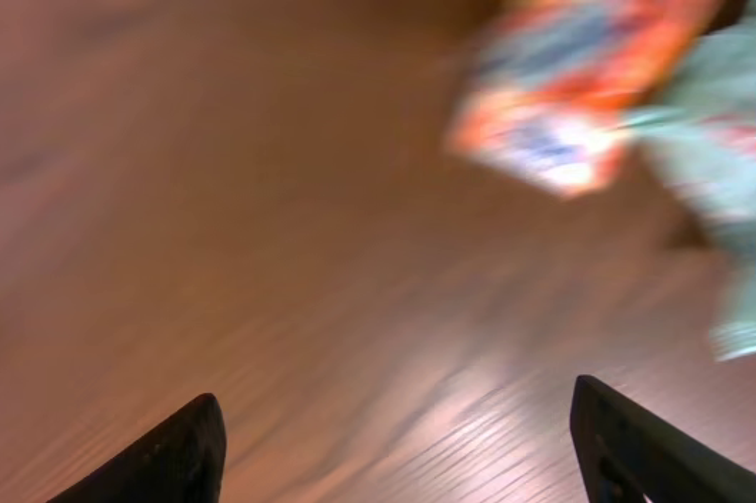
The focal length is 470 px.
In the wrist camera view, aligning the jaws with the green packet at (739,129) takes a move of 11.0 cm right and 4.7 cm up.
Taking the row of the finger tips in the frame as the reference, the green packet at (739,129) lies above it.
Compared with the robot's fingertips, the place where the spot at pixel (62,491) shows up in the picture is lower.
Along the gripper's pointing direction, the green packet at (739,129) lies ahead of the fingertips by 7.6 cm.
